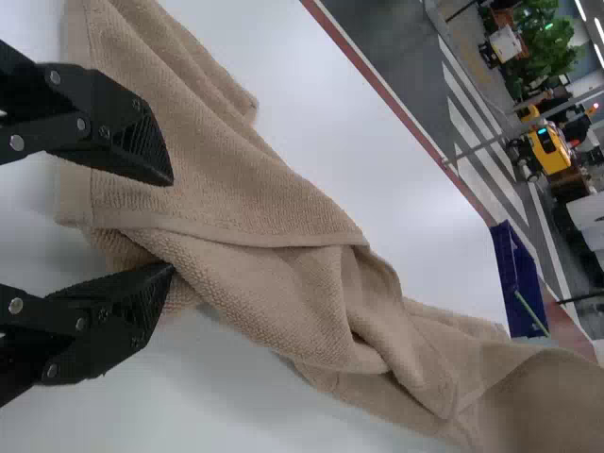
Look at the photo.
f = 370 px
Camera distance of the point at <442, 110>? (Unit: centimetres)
about 411.4 centimetres
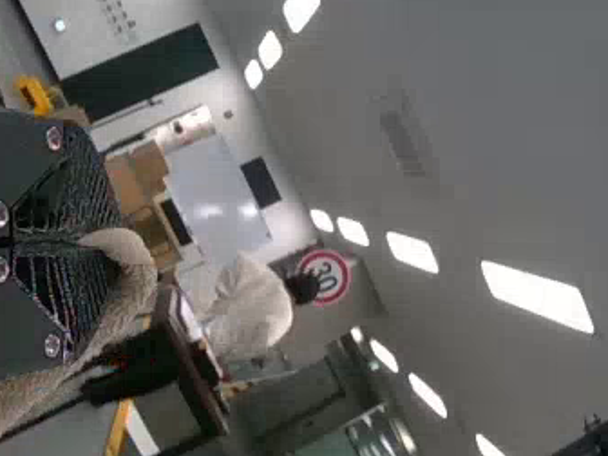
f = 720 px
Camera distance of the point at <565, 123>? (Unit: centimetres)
about 305.3 centimetres
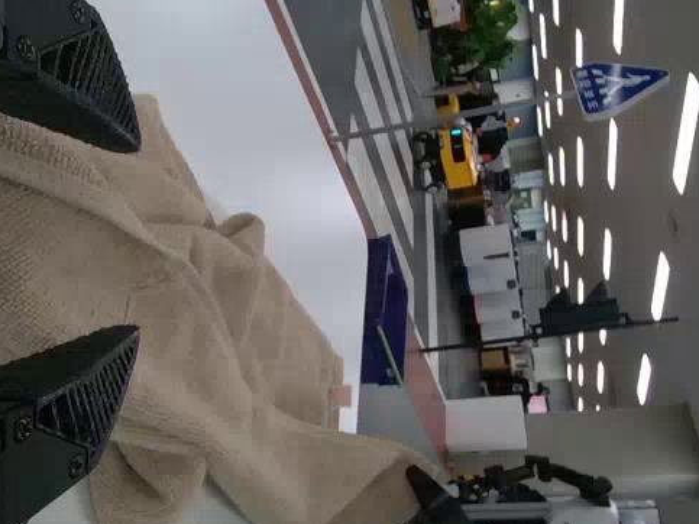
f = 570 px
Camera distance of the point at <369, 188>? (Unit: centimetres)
about 461.8 centimetres
